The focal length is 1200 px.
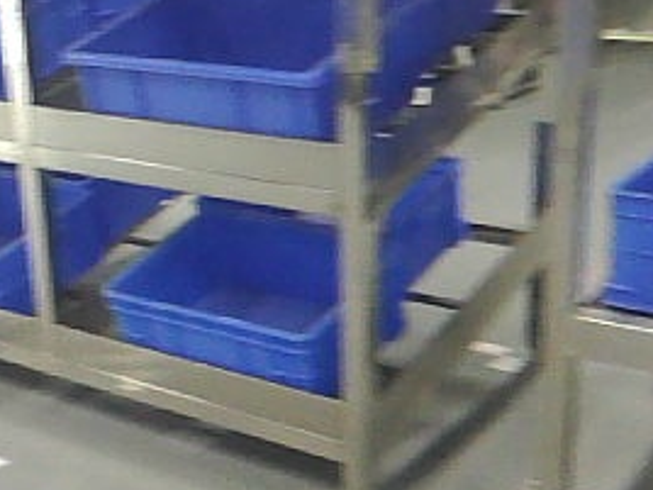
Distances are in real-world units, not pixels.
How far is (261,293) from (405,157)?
492 mm

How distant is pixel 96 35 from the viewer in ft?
6.209

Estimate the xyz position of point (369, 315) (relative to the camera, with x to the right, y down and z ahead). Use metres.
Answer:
(0.061, 0.099, 1.713)

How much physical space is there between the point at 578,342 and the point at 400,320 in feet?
1.539

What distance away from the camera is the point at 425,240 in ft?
6.827

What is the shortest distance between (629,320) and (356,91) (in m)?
0.450

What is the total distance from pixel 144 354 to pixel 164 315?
0.300ft

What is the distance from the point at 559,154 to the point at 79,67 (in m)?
0.742

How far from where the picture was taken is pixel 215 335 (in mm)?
1856

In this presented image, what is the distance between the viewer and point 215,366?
1876 millimetres

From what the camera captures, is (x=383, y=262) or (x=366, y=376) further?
(x=383, y=262)

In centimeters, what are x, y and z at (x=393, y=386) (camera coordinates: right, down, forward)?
(10.1, 21.2, 182.4)

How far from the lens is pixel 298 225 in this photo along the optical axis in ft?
6.833

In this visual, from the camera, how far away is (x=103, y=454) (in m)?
1.979

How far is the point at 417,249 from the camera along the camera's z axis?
2.061 metres

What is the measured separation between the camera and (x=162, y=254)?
6.737 ft

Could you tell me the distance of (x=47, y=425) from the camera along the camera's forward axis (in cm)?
207.5

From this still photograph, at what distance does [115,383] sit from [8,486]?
0.253m

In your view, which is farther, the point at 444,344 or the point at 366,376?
the point at 444,344

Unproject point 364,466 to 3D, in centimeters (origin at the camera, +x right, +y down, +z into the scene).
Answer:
(5.7, 32.5, 177.6)
